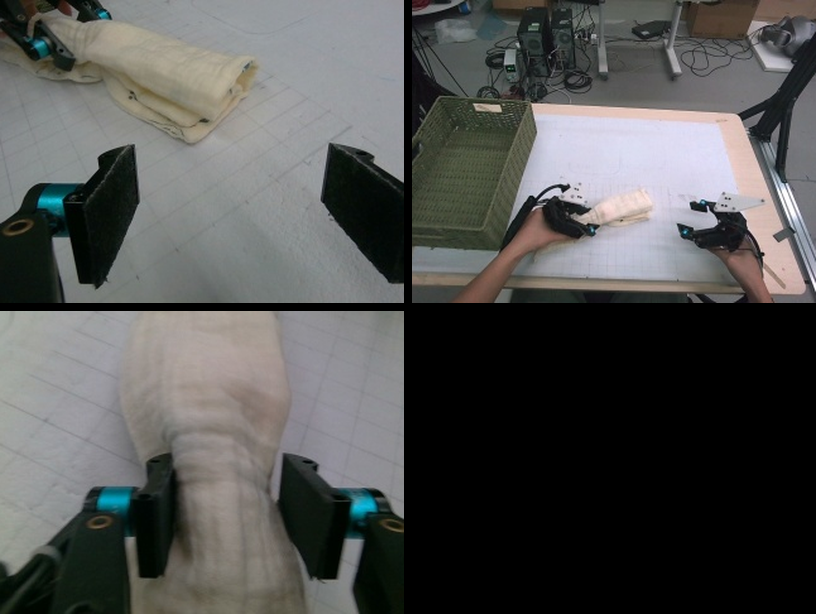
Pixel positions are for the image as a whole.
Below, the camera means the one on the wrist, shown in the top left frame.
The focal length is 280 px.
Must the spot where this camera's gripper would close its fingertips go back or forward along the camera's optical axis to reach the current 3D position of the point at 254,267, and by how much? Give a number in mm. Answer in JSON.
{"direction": "forward", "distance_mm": 23}

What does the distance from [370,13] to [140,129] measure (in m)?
0.267

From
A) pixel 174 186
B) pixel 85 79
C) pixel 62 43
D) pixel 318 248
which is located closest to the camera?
pixel 318 248

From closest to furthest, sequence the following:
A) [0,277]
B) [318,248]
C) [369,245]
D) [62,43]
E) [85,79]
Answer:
[0,277]
[369,245]
[318,248]
[62,43]
[85,79]

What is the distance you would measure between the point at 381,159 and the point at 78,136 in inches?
8.25

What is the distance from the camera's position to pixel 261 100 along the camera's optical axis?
8.43 inches

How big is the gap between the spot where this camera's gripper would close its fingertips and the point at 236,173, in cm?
6.2

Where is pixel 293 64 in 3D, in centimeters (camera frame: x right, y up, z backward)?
(8.0, 7.6, -24.0)

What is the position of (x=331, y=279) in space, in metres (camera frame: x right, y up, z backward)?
(0.061, -0.060, -0.128)

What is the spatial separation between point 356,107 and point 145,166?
156 millimetres

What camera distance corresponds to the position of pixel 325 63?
9.31 inches

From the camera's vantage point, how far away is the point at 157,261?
14.2 cm

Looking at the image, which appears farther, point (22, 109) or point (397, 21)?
point (397, 21)

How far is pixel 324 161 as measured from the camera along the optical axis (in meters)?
0.171

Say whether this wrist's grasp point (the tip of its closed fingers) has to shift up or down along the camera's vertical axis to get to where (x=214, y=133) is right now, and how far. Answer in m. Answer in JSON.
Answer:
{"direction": "up", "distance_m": 0.020}

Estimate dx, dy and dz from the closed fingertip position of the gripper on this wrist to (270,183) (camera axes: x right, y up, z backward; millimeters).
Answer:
(33, -13, -53)

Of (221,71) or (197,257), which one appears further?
(221,71)

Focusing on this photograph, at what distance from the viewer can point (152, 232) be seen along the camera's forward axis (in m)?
0.153

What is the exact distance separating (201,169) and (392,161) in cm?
11.6

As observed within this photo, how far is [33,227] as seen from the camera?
0.204ft

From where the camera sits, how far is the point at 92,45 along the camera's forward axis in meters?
0.221

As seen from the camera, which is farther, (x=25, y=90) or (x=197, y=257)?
(x=25, y=90)

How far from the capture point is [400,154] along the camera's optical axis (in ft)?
0.552

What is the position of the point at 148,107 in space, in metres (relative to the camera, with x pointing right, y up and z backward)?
(-0.043, 0.035, -0.221)

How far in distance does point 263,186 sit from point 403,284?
0.258 ft

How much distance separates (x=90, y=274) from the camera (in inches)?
2.74

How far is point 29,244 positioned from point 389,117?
0.708 feet
